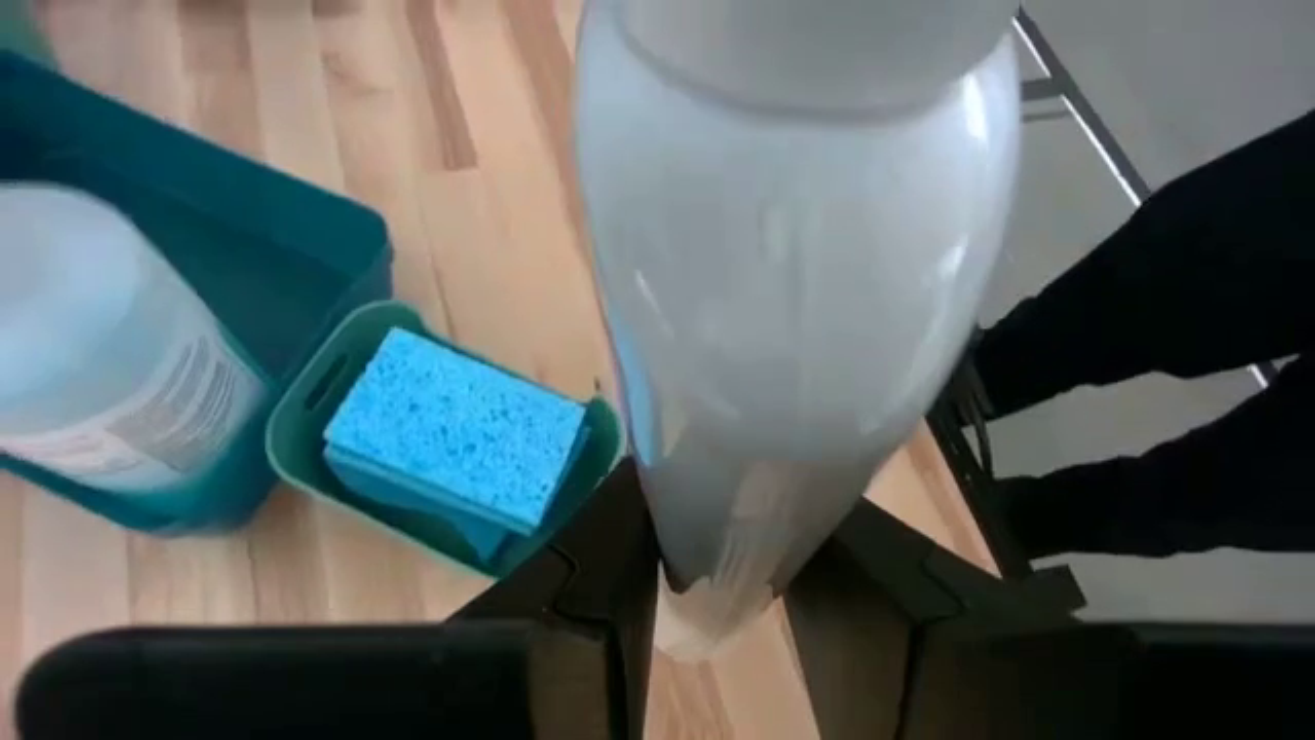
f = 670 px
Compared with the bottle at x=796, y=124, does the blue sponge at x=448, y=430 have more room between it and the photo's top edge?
Yes.
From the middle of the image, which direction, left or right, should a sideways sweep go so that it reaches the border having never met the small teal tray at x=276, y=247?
Right.
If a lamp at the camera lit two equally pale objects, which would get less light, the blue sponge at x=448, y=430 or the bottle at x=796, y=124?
The blue sponge.
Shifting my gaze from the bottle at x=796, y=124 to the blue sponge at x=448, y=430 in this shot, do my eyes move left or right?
Left.
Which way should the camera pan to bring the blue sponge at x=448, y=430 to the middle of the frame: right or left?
Left.
